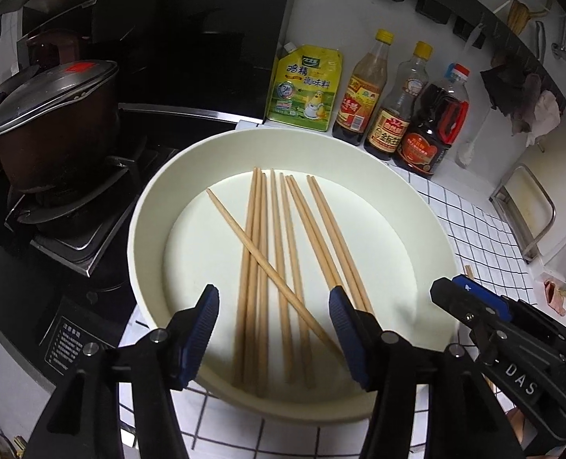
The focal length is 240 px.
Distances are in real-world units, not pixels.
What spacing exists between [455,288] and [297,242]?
0.496 feet

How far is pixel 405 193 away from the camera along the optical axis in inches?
10.05

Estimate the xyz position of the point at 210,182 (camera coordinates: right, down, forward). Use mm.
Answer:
(-80, -52, 254)

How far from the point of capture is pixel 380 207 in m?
0.288

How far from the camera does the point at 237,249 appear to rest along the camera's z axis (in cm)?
21.6

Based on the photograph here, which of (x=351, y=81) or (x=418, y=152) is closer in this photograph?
(x=351, y=81)

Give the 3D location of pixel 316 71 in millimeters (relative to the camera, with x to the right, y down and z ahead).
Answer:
(67, -308, 396)

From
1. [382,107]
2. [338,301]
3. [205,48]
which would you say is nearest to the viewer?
[338,301]

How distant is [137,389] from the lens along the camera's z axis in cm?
4.7

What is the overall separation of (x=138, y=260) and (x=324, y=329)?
0.492 ft

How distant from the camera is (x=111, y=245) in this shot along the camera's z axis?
212 mm

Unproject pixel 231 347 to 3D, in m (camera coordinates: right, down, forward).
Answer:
(-0.037, 0.088, 0.160)

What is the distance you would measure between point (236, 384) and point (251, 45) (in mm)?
454

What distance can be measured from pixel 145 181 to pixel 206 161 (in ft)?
0.347

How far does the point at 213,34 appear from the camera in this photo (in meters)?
0.303

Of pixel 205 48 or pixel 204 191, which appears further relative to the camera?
pixel 205 48

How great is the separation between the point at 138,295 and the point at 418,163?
0.482m

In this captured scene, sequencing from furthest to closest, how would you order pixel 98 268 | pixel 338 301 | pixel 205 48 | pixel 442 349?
pixel 205 48
pixel 98 268
pixel 442 349
pixel 338 301

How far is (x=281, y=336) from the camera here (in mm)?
174

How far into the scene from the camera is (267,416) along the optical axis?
0.091 m

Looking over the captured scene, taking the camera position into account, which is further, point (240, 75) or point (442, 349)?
point (240, 75)

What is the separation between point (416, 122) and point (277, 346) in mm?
446

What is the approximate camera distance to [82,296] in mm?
170
